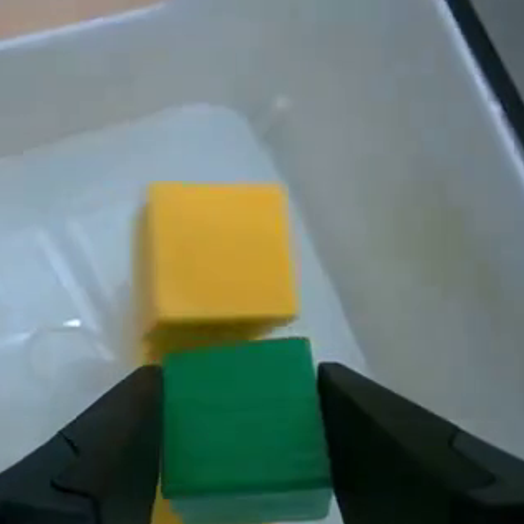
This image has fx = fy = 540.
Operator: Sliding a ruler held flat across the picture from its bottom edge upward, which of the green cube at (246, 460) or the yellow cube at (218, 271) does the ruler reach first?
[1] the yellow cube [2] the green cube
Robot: 2
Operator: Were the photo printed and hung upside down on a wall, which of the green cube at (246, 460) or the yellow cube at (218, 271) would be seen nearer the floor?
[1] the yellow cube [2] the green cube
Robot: 1
